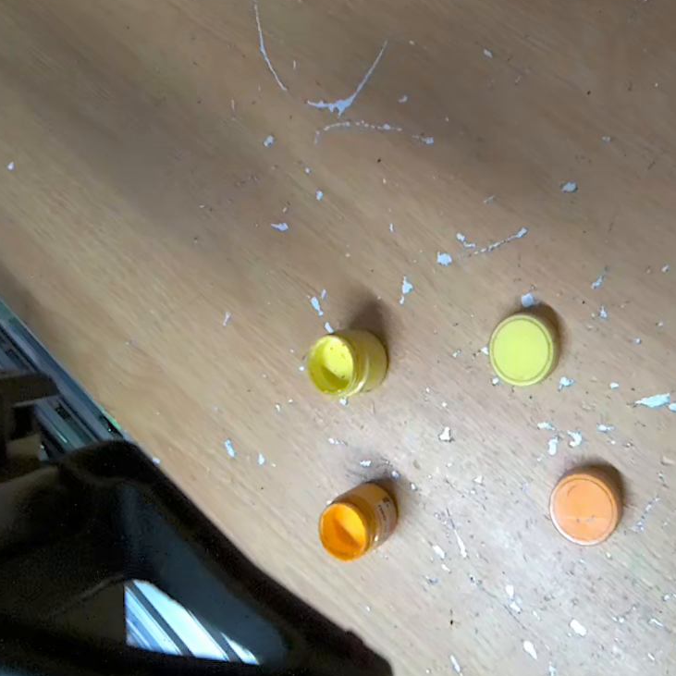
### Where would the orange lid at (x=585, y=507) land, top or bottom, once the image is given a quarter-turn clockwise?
bottom

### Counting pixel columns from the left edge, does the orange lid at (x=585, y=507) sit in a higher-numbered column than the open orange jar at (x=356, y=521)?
yes

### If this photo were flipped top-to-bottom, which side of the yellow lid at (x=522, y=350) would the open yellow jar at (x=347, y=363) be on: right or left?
left

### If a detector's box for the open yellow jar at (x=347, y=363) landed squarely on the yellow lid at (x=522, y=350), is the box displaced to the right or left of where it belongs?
right

